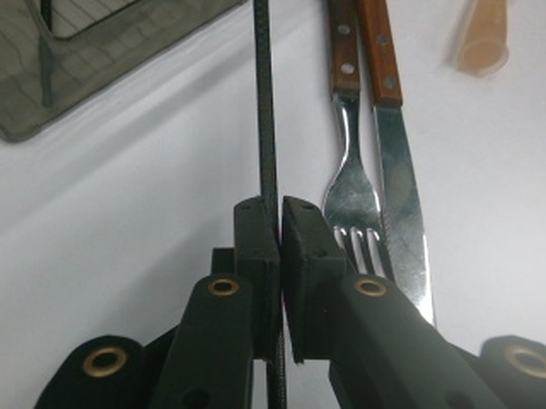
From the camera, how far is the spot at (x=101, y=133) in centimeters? 15.2 cm
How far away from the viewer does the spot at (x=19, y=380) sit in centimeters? 10.9 cm
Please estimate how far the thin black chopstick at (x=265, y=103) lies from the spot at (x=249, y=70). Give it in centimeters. 7.2 cm
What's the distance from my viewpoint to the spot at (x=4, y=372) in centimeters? 10.9 cm
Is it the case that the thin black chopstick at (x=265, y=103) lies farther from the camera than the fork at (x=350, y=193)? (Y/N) N
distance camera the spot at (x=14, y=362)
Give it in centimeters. 11.1 cm
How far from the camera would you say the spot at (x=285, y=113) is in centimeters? 17.0 cm
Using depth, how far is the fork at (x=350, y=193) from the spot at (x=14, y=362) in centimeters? 13.4 cm
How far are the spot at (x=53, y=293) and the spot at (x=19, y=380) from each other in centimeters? 2.8 cm
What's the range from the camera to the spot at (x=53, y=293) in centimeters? 12.2 cm
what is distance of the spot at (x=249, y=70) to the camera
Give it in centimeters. 17.9 cm
